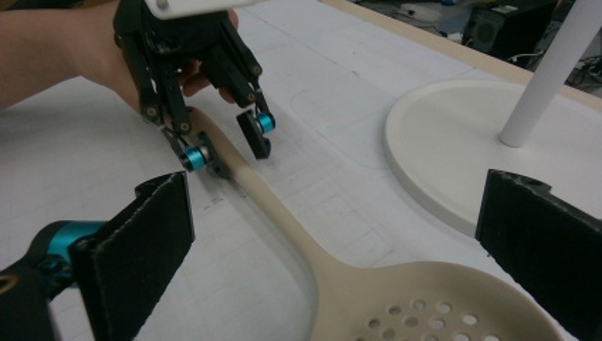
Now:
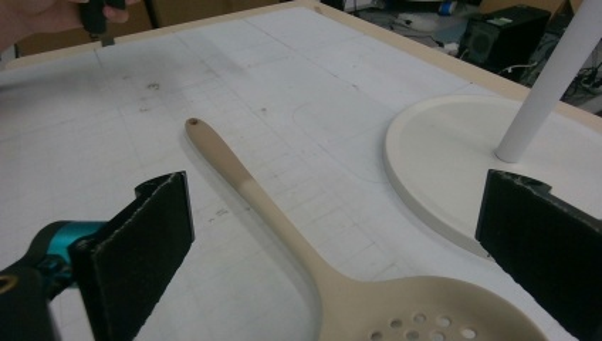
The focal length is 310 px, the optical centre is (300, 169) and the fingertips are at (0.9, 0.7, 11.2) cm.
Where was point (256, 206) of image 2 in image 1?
[253, 194]
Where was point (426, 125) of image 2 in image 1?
[428, 110]
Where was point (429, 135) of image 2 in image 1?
[431, 120]
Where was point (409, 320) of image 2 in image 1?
[408, 306]
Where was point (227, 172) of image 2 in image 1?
[224, 160]
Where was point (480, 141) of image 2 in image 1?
[483, 125]
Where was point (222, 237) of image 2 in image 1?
[217, 225]
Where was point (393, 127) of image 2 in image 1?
[394, 112]
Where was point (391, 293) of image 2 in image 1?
[389, 279]
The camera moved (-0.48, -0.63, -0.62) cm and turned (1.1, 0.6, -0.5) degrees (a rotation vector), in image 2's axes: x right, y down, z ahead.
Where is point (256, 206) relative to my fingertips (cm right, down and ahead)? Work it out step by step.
Same point in image 1: (253, 194)
Lens distortion: small
Without the rotation = (253, 194) rotated by (-1.1, -0.6, 0.5) degrees = (249, 200)
Disparity in x = 249 - 256 = -7 px, too small to triangulate
Depth ~ 23.4 cm
Right of the camera = (x - centre x) * depth / focal length = (256 - 300) * 23.4 / 310 = -3.3 cm
Down from the camera = (y - centre y) * depth / focal length = (206 - 169) * 23.4 / 310 = 2.8 cm
Offset = (right, down, depth) - fingertips = (-3.3, 2.8, 23.4) - (0.9, 0.7, 11.2) = (-4.2, 2.1, 12.2) cm
Is that point where the fingertips would close? no
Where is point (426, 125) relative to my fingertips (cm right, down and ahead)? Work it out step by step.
Same point in image 1: (428, 110)
Lens distortion: small
Without the rotation = (428, 110) rotated by (-1.1, -0.6, 0.5) degrees = (424, 117)
Disparity in y = 117 - 125 = -8 px, too small to triangulate
Depth ~ 29.9 cm
Right of the camera = (x - centre x) * depth / focal length = (426 - 300) * 29.9 / 310 = 12.2 cm
Down from the camera = (y - centre y) * depth / focal length = (125 - 169) * 29.9 / 310 = -4.2 cm
Offset = (right, down, depth) - fingertips = (12.2, -4.2, 29.9) - (0.9, 0.7, 11.2) = (11.3, -4.9, 18.7) cm
Is that point where the fingertips would close? no
